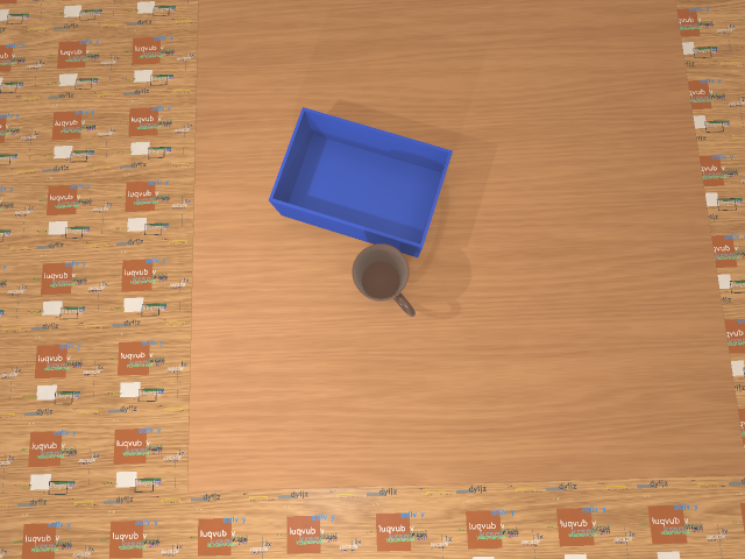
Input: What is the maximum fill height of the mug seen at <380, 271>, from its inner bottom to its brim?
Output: About 10 cm
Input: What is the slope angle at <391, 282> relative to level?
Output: About 1 deg
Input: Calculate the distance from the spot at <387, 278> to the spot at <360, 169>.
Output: About 20 cm
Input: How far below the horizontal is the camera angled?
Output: About 82 deg
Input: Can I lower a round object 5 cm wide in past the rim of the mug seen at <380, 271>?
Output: Yes
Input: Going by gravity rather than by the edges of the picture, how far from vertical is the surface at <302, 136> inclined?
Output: About 1 deg
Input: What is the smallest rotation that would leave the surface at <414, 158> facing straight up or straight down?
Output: About 89 deg
